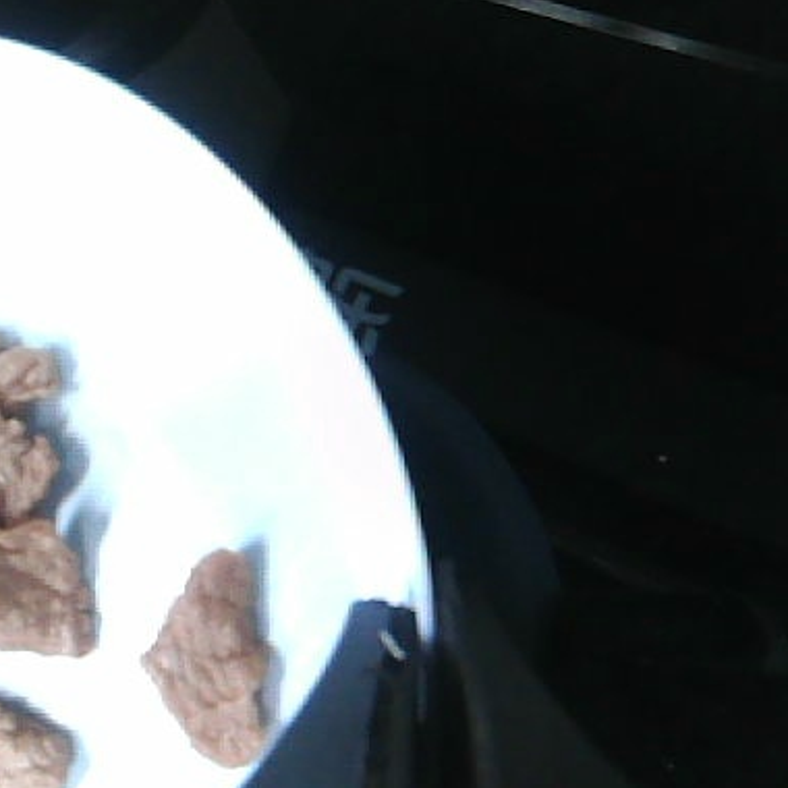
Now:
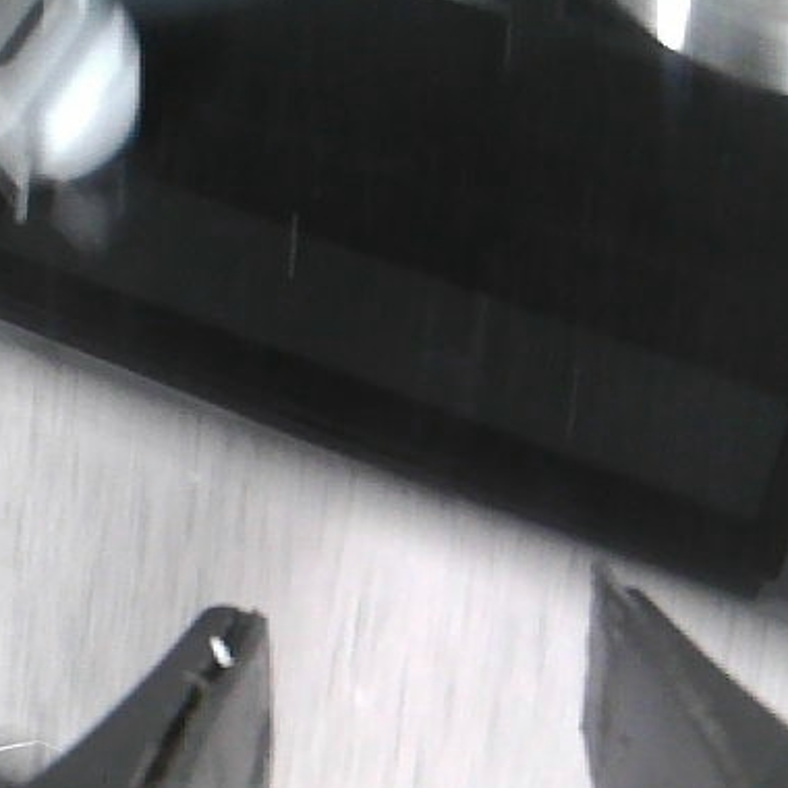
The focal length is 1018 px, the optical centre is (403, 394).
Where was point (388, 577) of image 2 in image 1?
out of view
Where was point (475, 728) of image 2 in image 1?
out of view
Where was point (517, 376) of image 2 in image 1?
out of view
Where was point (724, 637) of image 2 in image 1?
out of view
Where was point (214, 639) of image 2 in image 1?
on the gripper
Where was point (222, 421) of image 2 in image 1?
out of view
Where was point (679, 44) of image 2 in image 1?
out of view
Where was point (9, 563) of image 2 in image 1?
out of view
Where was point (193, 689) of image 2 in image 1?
on the gripper
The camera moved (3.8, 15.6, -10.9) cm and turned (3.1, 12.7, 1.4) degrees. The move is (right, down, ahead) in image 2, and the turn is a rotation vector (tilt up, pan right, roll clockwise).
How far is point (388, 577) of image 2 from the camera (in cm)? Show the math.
Match in image 1: out of view, so can't triangulate
Depth ≈ 24.5 cm
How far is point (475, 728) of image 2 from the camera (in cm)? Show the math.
Match in image 1: out of view, so can't triangulate
Depth ≈ 23.6 cm
